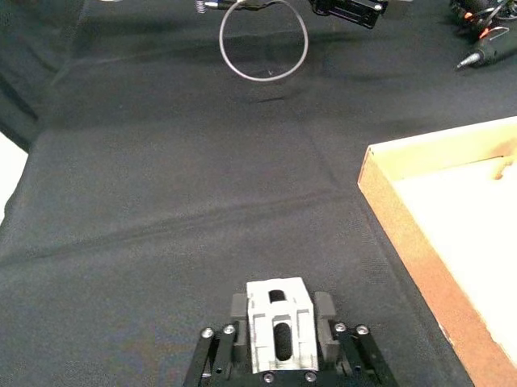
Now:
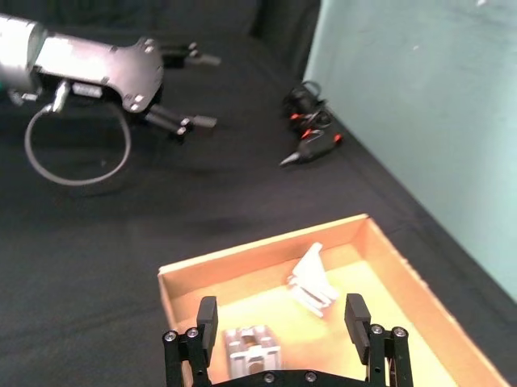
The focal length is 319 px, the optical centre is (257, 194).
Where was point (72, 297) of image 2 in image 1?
[273, 182]
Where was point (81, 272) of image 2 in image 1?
[275, 161]
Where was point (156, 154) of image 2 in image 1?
[317, 64]
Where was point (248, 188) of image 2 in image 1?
[423, 92]
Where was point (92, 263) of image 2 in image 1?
[283, 154]
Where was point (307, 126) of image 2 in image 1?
[486, 25]
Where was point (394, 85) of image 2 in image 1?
out of view
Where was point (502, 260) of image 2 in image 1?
out of view
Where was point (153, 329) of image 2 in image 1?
[357, 211]
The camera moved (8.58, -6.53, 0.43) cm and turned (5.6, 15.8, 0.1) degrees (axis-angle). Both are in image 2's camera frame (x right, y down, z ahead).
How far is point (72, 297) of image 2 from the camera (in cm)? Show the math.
Match in image 1: (273, 182)
Lens distortion: small
With the camera's turn undone = (273, 182) rotated by (-5.6, -15.8, -0.1) degrees = (184, 214)
Parallax in x = 184 - 72 = 112 px
Pixels from centre = 184 - 257 = -73 px
Depth = (focal length · move right - pixels from centre · move ahead) / parallax = (319 · 8.58 - (-73) · 0.43) / 112 = (2737.02 - (-31.39)) / 112 = 2768.41 / 112 = 24.7 cm
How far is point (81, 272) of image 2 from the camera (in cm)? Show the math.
Match in image 1: (275, 161)
Lens distortion: small
With the camera's turn undone = (275, 161) rotated by (-5.6, -15.8, -0.1) degrees = (186, 192)
Parallax in x = 186 - 81 = 105 px
Pixels from centre = 186 - 257 = -71 px
Depth = (focal length · move right - pixels from centre · move ahead) / parallax = (319 · 8.58 - (-71) · 0.43) / 105 = (2737.02 - (-30.53)) / 105 = 2767.55 / 105 = 26.4 cm
